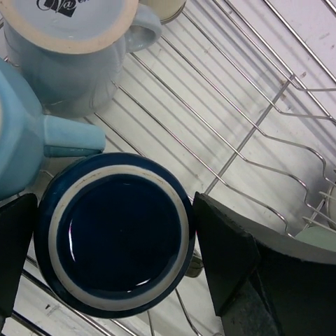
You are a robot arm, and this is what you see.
Judging by the image, how wide do you think the upside-down navy mug at (113, 234) is? A rough figure will do.
Answer:
8cm
